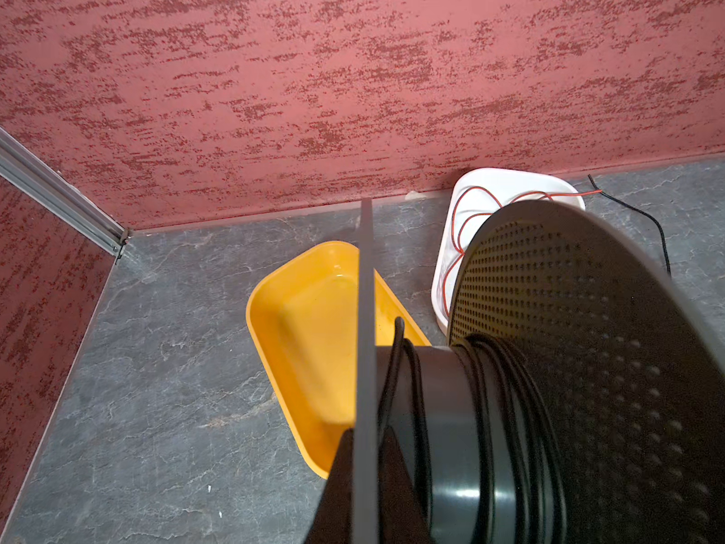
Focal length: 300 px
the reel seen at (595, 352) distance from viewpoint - 0.084 metres
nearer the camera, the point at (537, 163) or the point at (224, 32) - The point at (224, 32)
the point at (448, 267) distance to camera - 0.435 metres
